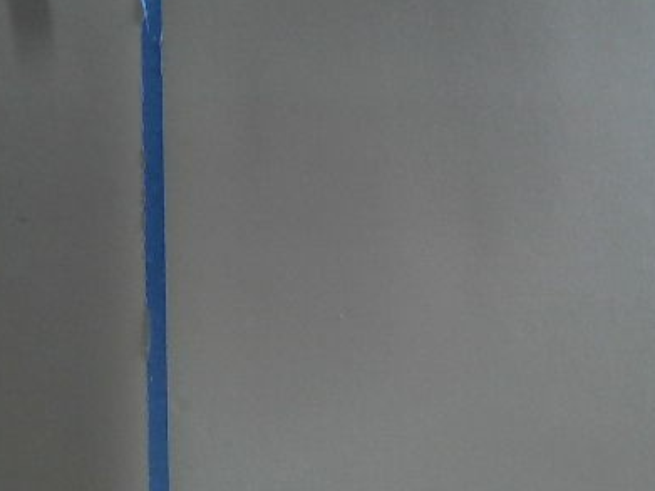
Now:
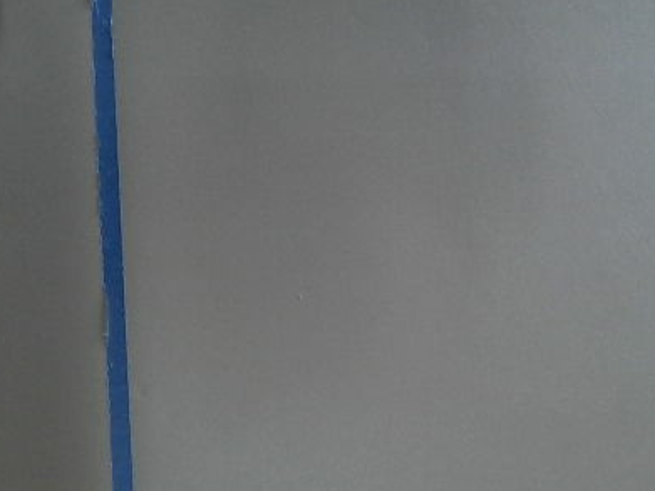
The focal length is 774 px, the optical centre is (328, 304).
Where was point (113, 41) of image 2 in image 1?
[162, 57]
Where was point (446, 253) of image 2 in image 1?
[488, 276]
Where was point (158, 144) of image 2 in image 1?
[204, 161]
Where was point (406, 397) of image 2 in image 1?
[444, 419]
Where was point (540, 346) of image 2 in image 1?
[580, 371]
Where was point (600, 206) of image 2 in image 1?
[644, 233]
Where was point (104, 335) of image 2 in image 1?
[145, 349]
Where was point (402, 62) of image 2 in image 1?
[449, 84]
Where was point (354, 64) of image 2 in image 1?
[401, 85]
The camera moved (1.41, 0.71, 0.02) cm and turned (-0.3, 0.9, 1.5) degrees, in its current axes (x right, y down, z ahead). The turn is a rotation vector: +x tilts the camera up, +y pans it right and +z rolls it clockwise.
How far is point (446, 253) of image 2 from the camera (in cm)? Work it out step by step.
Match in image 1: (488, 276)
Lens distortion: small
Without the rotation = (488, 276) rotated by (0.3, -0.9, -1.5) degrees = (475, 268)
Shift in x = 475 - 446 = 29 px
Pixels from centre = 475 - 328 = 147 px
Depth = (focal length * move right - pixels from centre * move ahead) / shift = (774 * 1.41 - 147 * 0.02) / 29 = (1091.34 - 2.94) / 29 = 1088.4 / 29 = 37.5 cm
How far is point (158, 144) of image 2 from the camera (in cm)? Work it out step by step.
Match in image 1: (204, 161)
Lens distortion: small
Without the rotation = (204, 161) rotated by (0.3, -0.9, -1.5) degrees = (188, 160)
Shift in x = 188 - 158 = 30 px
Pixels from centre = 188 - 328 = -140 px
Depth = (focal length * move right - pixels from centre * move ahead) / shift = (774 * 1.41 - (-140) * 0.02) / 30 = (1091.34 - (-2.8)) / 30 = 1094.14 / 30 = 36.5 cm
